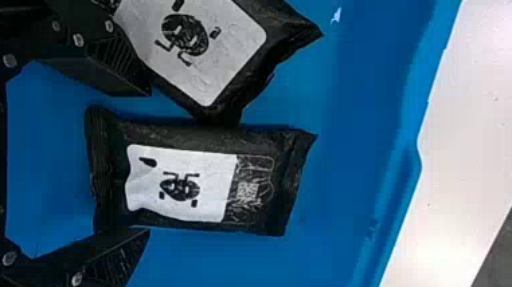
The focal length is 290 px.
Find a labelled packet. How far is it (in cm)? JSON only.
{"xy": [187, 177], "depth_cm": 18.0}
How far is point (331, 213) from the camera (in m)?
0.210
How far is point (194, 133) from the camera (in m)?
0.174
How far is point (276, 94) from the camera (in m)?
0.199
